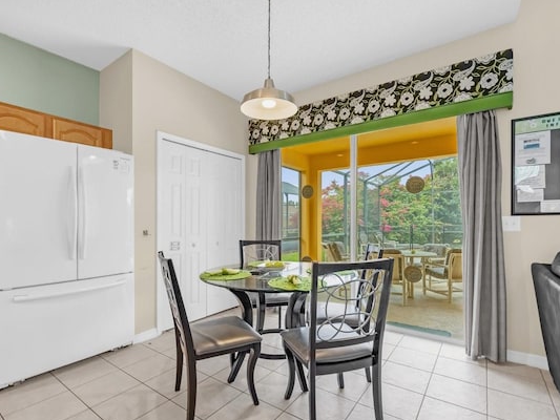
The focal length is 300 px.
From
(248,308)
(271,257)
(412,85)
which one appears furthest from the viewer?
(271,257)

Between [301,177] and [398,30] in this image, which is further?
[301,177]

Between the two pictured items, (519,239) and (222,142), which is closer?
(519,239)

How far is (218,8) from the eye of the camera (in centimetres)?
244

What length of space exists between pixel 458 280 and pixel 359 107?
82.7 inches

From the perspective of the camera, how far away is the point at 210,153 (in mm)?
3869

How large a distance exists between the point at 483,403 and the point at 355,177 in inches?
92.3

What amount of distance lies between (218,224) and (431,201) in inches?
100

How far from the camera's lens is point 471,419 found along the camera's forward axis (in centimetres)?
182

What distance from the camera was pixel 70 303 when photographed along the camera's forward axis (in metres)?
2.42

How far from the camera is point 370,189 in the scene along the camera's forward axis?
11.5 feet

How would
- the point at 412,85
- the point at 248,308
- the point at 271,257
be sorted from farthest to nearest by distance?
the point at 271,257
the point at 412,85
the point at 248,308

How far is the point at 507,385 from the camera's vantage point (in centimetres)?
219

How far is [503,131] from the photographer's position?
2632 mm

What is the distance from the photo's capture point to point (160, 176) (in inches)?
127

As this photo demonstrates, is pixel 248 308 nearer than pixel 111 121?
Yes

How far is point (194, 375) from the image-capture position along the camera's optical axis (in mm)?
1726

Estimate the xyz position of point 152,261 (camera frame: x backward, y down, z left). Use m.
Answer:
(-3.17, 0.56, 1.36)

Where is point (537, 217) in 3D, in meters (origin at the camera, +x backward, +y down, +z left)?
(-2.48, 0.07, -2.12)

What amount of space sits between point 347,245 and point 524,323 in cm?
174

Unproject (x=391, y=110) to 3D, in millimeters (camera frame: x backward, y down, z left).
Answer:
(-3157, -1041, -1167)

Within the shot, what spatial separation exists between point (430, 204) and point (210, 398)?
8.79ft

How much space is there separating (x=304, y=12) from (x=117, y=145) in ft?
7.38
